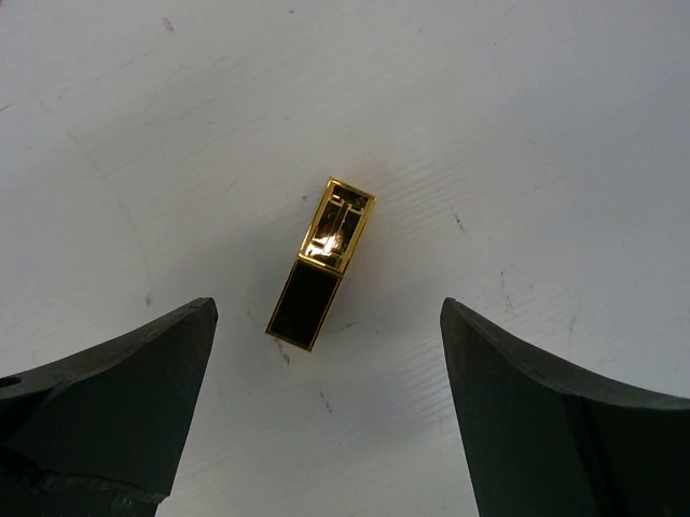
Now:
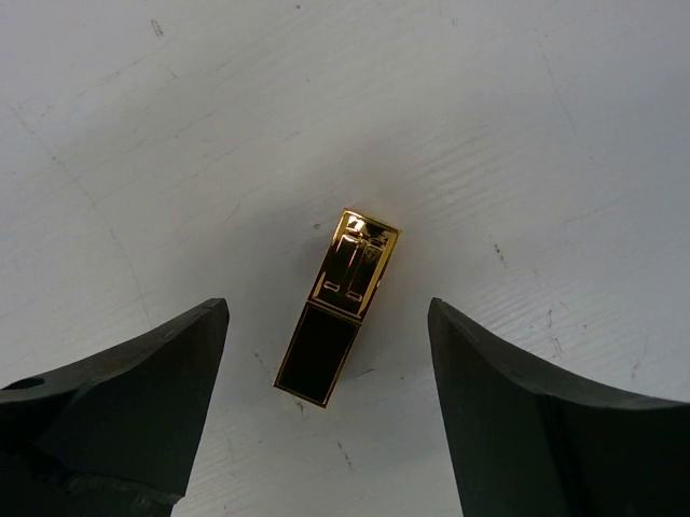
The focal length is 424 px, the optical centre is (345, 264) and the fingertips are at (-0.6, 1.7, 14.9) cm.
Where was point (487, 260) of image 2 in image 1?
[449, 227]
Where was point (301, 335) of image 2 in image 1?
[291, 286]
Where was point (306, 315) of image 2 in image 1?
[295, 269]
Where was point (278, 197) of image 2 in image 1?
[271, 172]
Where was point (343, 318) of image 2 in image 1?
[327, 272]
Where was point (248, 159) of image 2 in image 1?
[246, 139]
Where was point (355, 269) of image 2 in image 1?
[337, 230]
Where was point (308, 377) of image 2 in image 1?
[296, 324]
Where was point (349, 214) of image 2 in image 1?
[334, 183]
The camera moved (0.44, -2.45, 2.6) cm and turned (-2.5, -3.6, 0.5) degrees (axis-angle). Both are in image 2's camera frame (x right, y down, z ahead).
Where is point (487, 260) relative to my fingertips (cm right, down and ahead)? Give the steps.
In image 1: (449, 227)
Lens distortion: small
With the camera's turn undone = (449, 227) rotated by (2.5, 3.6, -0.5) degrees = (478, 206)
Shift in y = 206 - 260 = -54 px
Pixels from centre = 206 - 264 = -58 px
Depth = (focal length × move down - pixels from centre × move ahead) / shift = (424 × (-2.45) - (-58) × 2.6) / (-54) = (-1038.8 - (-150.8)) / (-54) = -888 / (-54) = 16.4 cm
Right of the camera = (x - centre x) × depth / focal length = (487 - 345) × 16.4 / 424 = 5.5 cm
Down from the camera = (y - centre y) × depth / focal length = (260 - 264) × 16.4 / 424 = -0.2 cm
Offset = (right, down, depth) - fingertips = (5.5, -0.2, 16.4) - (-0.6, 1.7, 14.9) = (6.1, -1.9, 1.5) cm
Would the fingertips close on that exact spot? no
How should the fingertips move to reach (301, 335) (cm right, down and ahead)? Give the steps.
In image 1: (291, 286)
Lens distortion: small
With the camera's turn undone = (291, 286) rotated by (2.5, 3.6, -0.5) degrees = (318, 268)
Shift in y = 268 - 335 = -67 px
Pixels from centre = 268 - 264 = 4 px
Depth = (focal length × move down - pixels from centre × move ahead) / shift = (424 × (-2.45) - 4 × 2.6) / (-67) = (-1038.8 - 10.4) / (-67) = -1049.2 / (-67) = 15.7 cm
Right of the camera = (x - centre x) × depth / focal length = (301 - 345) × 15.7 / 424 = -1.6 cm
Down from the camera = (y - centre y) × depth / focal length = (335 - 264) × 15.7 / 424 = 2.6 cm
Offset = (right, down, depth) - fingertips = (-1.6, 2.6, 15.7) - (-0.6, 1.7, 14.9) = (-1.0, 0.9, 0.8) cm
Would the fingertips close on that exact spot? maybe
